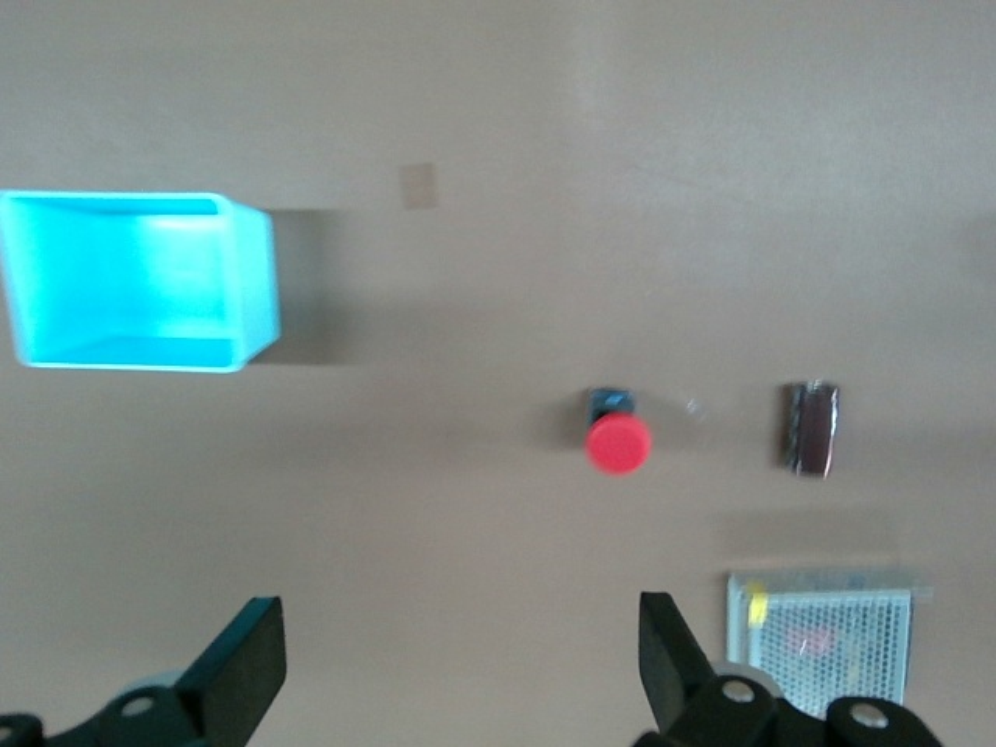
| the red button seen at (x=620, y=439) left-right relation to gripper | Right. |
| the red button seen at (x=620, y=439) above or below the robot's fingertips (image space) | Above. |
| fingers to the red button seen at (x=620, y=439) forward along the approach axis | 20.0 centimeters. |
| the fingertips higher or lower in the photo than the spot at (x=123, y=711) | Higher. |
